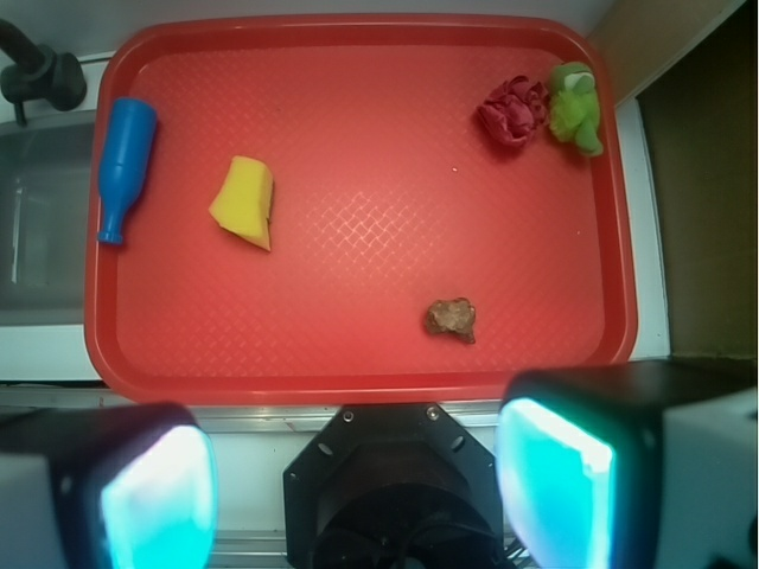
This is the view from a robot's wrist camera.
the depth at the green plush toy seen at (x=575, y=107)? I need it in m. 0.276 m.
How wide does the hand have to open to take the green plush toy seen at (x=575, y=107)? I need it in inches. 1.3 in.
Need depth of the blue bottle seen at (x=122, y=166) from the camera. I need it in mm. 272 mm.
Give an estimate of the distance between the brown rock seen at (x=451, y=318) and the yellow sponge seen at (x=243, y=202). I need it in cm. 16.4 cm.
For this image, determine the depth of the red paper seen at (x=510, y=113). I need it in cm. 27.5 cm.
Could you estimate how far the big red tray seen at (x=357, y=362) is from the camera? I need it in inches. 11.4 in.
